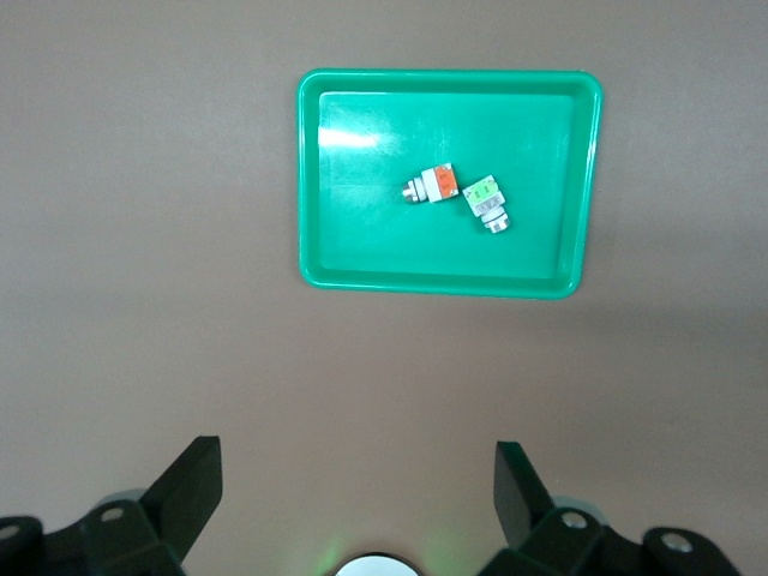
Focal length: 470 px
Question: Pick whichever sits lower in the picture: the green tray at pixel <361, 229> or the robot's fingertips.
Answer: The robot's fingertips

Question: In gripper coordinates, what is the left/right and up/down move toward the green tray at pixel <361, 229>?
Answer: Left 0.9 inches and up 4.1 inches

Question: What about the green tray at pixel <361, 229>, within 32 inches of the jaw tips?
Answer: Yep

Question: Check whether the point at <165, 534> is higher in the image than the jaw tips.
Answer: Nope

